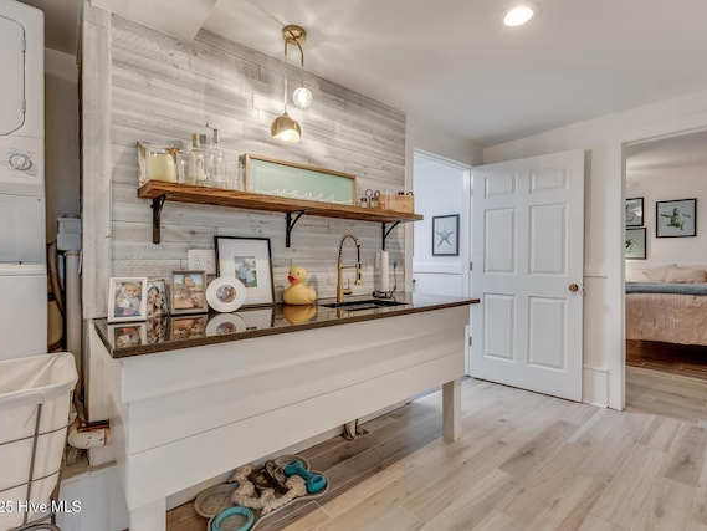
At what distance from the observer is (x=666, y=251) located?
5.60 m

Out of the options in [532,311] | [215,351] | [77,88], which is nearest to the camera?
[215,351]

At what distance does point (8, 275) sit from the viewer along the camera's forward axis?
4.67 ft

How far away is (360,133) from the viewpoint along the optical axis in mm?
2547

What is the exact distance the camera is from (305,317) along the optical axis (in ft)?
5.37

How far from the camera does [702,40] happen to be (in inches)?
73.5

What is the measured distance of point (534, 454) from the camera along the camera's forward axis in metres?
2.14

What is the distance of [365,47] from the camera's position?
1997mm

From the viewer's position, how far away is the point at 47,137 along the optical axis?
1886 mm

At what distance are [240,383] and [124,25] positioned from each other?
5.16ft

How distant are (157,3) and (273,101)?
2.27 feet

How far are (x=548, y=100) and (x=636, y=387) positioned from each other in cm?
257

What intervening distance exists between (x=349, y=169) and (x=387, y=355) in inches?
49.1

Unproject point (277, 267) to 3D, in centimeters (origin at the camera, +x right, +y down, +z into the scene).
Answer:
(-42, 1, 212)

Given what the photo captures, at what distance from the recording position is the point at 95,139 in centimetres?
158

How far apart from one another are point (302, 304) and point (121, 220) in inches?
35.1

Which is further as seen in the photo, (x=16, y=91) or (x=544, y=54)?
(x=544, y=54)

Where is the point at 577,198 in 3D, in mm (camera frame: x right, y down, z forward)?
(1737, -520, 2899)

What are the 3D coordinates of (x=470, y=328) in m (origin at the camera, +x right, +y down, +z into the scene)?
(1.13, 0.61, 3.63)

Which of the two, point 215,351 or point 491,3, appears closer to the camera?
point 215,351

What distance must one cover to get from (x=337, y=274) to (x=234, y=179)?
2.72ft

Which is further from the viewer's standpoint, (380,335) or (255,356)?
(380,335)

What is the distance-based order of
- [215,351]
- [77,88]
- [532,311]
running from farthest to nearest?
1. [532,311]
2. [77,88]
3. [215,351]
